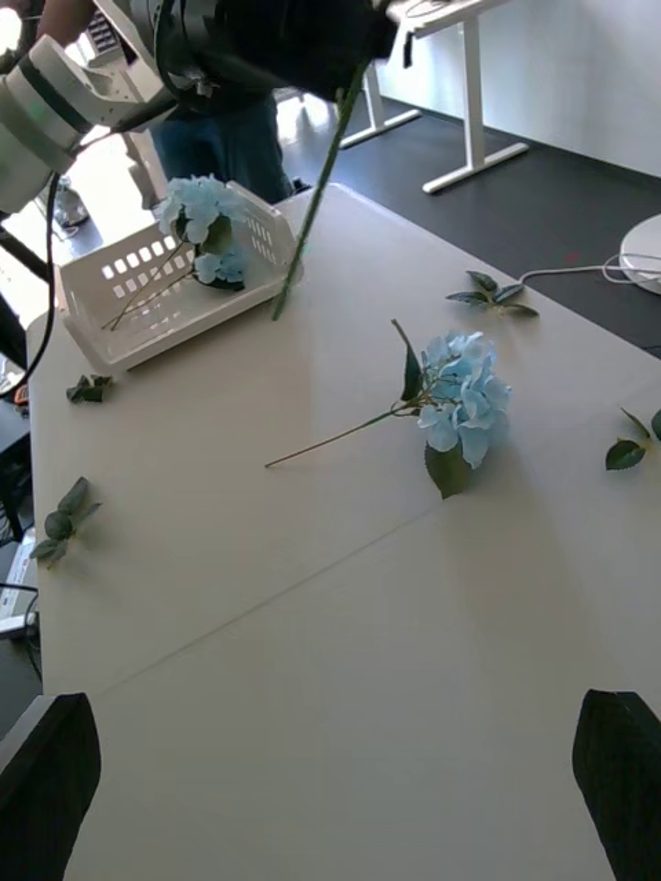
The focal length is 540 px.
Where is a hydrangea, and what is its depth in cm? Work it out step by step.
Location: (462, 393)
Endpoints: (461, 450), (468, 336)
Apparent span = sqrt((468 - 461)^2 + (450 - 336)^2) = 114 px
Physical span ≈ 11.9 cm
Depth = focal length * physical span / apparent span = 540 * 11.9 / 114 = 56.4 cm
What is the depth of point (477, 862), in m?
0.348
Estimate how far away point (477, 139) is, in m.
2.599
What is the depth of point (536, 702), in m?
0.402
